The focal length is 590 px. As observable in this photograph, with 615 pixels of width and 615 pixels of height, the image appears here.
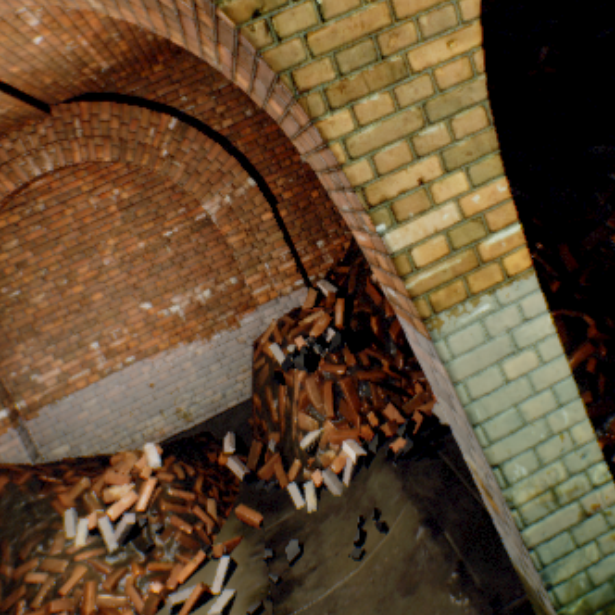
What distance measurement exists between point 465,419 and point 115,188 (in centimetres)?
604

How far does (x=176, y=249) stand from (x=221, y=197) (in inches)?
36.5

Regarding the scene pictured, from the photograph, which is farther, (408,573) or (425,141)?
(408,573)

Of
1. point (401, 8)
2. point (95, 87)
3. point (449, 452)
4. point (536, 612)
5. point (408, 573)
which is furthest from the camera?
point (95, 87)

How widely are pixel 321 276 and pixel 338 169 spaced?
17.7 ft

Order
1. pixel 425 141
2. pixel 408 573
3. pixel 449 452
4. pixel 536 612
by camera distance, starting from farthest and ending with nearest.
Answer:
pixel 449 452, pixel 408 573, pixel 536 612, pixel 425 141

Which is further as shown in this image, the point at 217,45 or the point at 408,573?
the point at 408,573

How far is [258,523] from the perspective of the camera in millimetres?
6217

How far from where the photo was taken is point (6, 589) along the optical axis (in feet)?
20.2

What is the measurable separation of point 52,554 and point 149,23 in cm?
542

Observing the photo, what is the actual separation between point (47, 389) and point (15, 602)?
2.41m

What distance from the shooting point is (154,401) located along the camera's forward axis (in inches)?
309

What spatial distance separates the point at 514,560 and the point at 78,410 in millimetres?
6152

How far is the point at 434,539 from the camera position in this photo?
4174mm

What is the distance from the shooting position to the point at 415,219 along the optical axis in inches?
83.3

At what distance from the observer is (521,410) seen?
7.72 feet

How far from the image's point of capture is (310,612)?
183 inches

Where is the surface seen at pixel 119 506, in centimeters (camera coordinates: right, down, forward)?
(-191, 196, 647)

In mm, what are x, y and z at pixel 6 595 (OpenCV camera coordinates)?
(-2831, 2637, 6116)

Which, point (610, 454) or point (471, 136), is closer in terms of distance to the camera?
point (471, 136)

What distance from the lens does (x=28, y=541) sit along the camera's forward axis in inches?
252

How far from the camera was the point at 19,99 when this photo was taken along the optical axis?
547cm

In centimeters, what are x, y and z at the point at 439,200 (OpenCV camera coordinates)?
(48, -40, 211)
